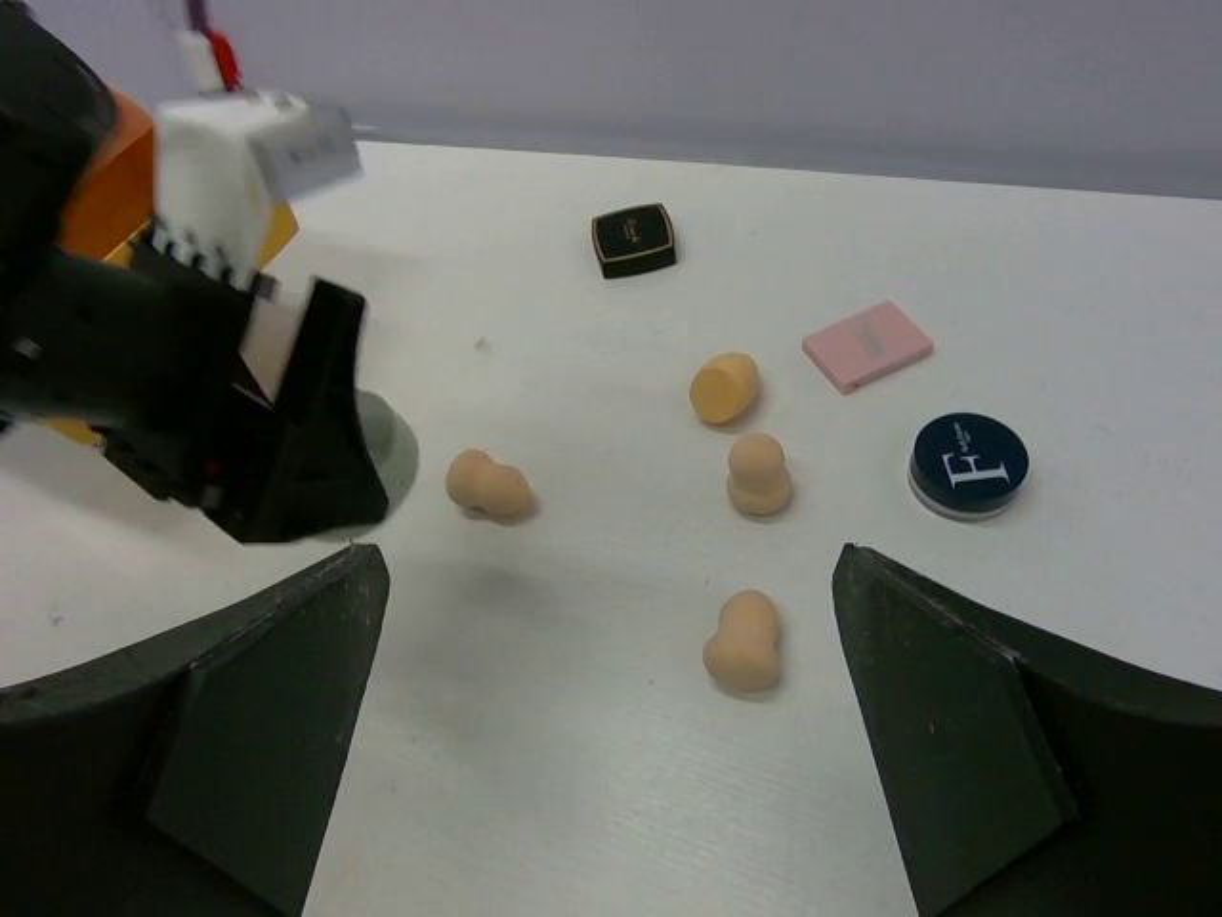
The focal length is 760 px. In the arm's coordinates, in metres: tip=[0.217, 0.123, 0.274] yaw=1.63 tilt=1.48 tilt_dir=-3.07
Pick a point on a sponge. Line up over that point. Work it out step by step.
Sponge: pixel (743, 640)
Spot straight below the gripper: (702, 819)
Offset right in the picture: about 0.029 m
Offset up in the picture: about 0.079 m
Picture right, in the arm's axes = (cos(yaw), sin(yaw)) = (cos(1.63), sin(1.63)) = (-0.059, 0.998)
Picture up, in the arm's axes = (-sin(yaw), cos(yaw)) = (-0.998, -0.059)
Move = offset right * picture right + offset up * picture up = 0.029 * (-0.059, 0.998) + 0.079 * (-0.998, -0.059) = (-0.081, 0.024) m
New position = tip + move = (0.217, 0.123) + (-0.081, 0.024) = (0.136, 0.147) m
Length of the move = sqrt((-0.081)^2 + 0.024^2) = 0.084 m
Already lined up (within 0.02 m)? 0.084 >= 0.02, so no
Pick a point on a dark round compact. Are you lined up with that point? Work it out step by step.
Dark round compact: pixel (970, 465)
Spot straight below the gripper: (702, 819)
Offset right in the picture: about 0.170 m
Offset up in the picture: about 0.179 m
Picture right, in the arm's axes = (cos(yaw), sin(yaw)) = (cos(1.63), sin(1.63)) = (-0.059, 0.998)
Picture up, in the arm's axes = (-sin(yaw), cos(yaw)) = (-0.998, -0.059)
Move = offset right * picture right + offset up * picture up = 0.170 * (-0.059, 0.998) + 0.179 * (-0.998, -0.059) = (-0.189, 0.159) m
New position = tip + move = (0.217, 0.123) + (-0.189, 0.159) = (0.028, 0.282) m
Length of the move = sqrt((-0.189)^2 + 0.159^2) = 0.247 m
Lined up (within 0.02 m)? 0.247 >= 0.02, so no
